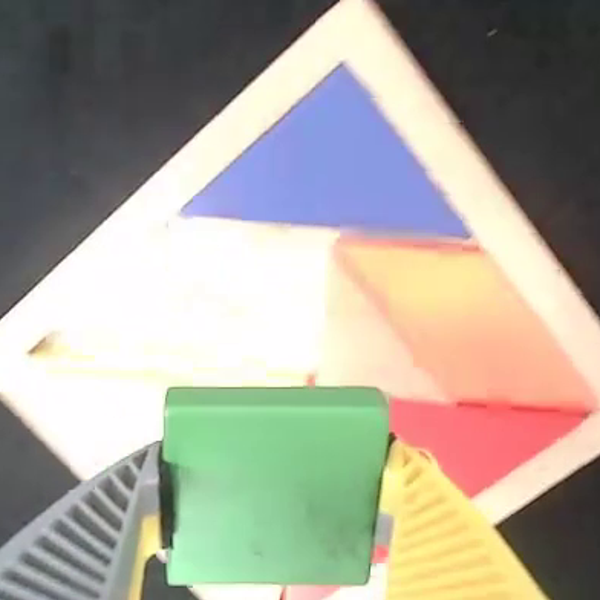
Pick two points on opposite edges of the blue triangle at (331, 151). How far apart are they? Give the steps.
Actual size ≈ 3.3 cm
Edges: (324, 226), (339, 67)
Size in pixels = √((339 − 324)² + (226 − 67)²) = 160 px
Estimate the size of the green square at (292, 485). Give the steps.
Actual size ≈ 3.7 cm
Edges: (170, 485), (378, 485)
Size in pixels = 378 − 170 = 208 px
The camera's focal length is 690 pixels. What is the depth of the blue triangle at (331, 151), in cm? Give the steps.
Distance from the camera = focal length × actual size ÷ size in pixels = 690 × 3.3 ÷ 160 = 14.2 cm
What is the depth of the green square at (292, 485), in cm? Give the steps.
Distance from the camera = focal length × actual size ÷ size in pixels = 690 × 3.7 ÷ 208 = 12.3 cm
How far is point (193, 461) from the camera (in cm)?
12.1
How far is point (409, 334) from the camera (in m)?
0.17
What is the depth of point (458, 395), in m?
0.17
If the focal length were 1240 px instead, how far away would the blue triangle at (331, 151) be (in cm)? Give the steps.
Distance from the camera = focal length × actual size ÷ size in pixels = 1240 × 3.3 ÷ 160 = 25.6 cm
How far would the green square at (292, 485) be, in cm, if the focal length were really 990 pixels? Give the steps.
Distance from the camera = focal length × actual size ÷ size in pixels = 990 × 3.7 ÷ 208 = 17.6 cm
